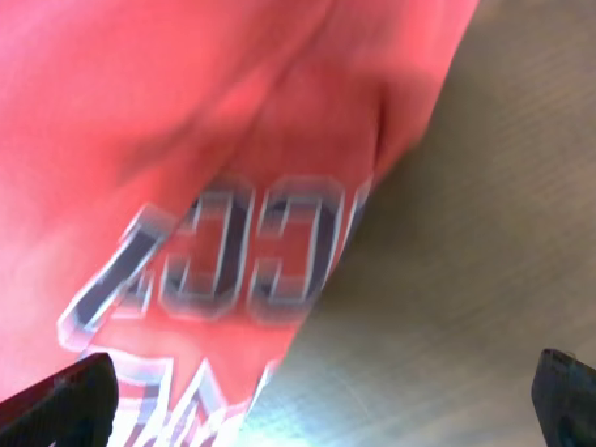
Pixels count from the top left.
> if the hand moves 7 cm straight ahead, does it still fall short of the cloth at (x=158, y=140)
yes
> how far left right up down to get on the cloth
Answer in a sentence.
Aligning the claw with the cloth in the gripper frame takes 6.7 cm to the left and 3.4 cm up.
